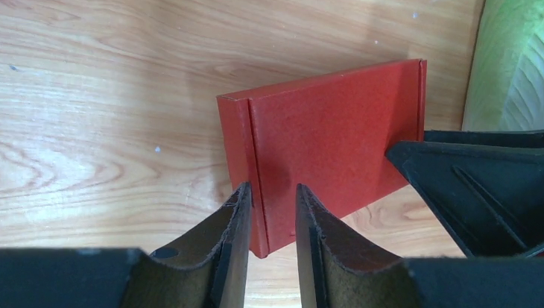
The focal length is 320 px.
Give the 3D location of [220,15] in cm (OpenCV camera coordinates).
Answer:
(-2.6, -7.1, 16.4)

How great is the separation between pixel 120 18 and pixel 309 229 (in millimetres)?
129

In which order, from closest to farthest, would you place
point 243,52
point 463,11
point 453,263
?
point 453,263, point 243,52, point 463,11

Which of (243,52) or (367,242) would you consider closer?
(367,242)

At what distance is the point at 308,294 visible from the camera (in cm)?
9.9

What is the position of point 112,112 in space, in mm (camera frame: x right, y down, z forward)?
(-78, -20, 157)

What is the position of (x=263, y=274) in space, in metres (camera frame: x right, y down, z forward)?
(-0.006, 0.082, 0.220)

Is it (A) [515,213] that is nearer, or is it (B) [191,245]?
(B) [191,245]

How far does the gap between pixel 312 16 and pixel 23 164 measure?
0.165 metres

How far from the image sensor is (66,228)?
16.4 centimetres

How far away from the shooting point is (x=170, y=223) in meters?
0.184

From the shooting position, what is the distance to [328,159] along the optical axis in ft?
0.549

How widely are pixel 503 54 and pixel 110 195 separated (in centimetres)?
25.5

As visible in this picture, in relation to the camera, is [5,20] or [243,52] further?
[243,52]

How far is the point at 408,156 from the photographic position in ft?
0.596

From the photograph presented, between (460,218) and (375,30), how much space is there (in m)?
0.122

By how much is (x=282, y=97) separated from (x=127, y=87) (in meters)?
0.077

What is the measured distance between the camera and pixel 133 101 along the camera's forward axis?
16.0 centimetres

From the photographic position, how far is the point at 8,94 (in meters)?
0.140

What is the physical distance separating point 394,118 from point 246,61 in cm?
9.2

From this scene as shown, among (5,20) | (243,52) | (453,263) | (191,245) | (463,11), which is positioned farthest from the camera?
(463,11)

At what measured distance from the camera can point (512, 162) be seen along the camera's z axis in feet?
0.483

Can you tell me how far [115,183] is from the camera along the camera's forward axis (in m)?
0.167
